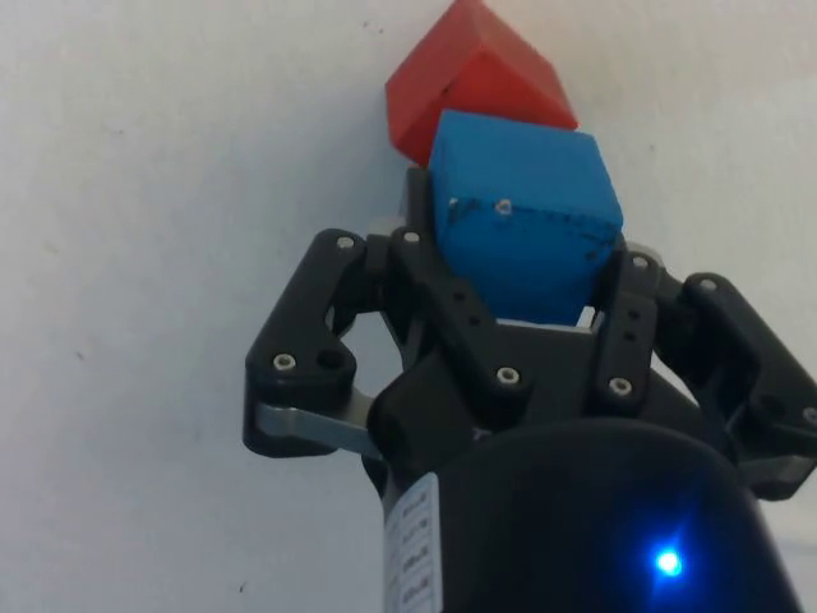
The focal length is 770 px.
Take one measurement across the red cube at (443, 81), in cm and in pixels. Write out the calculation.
Real span ~ 6.4 cm
Edge pixels: (386, 95), (545, 57)
Span in the image = sqrt((545 - 386)**2 + (95 - 57)**2) = 163 px
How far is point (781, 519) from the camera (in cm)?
56.1
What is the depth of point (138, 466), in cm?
47.5
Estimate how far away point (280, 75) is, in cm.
31.5
